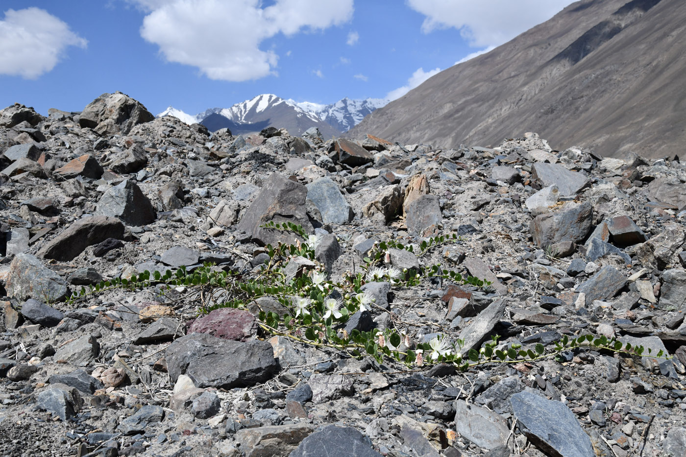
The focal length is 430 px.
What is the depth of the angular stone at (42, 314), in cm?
285.2
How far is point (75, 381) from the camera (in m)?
2.092
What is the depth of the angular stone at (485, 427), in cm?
191.6
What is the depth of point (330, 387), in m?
2.127
